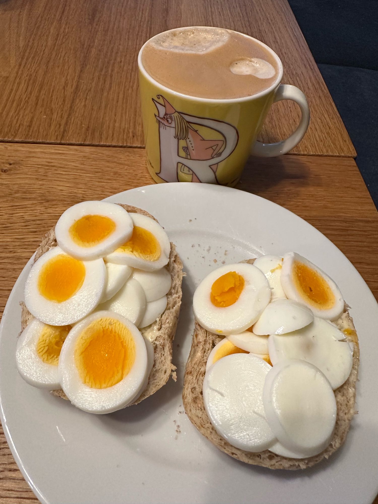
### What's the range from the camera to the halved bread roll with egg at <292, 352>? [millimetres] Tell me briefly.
Around 193 mm.

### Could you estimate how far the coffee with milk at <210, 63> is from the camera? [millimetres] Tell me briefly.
It's roughly 240 mm from the lens.

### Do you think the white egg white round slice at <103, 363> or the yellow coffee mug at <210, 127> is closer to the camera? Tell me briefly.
The white egg white round slice is the nearer one.

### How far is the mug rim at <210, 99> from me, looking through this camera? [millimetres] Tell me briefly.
Somewhere near 218 mm.

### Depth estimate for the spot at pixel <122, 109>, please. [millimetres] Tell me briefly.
The spot at pixel <122, 109> sits about 333 mm away.

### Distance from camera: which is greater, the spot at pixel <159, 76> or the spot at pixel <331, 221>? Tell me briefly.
The spot at pixel <331, 221>, I'd say.

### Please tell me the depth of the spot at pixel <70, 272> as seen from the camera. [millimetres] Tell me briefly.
Roughly 206 mm from the viewpoint.

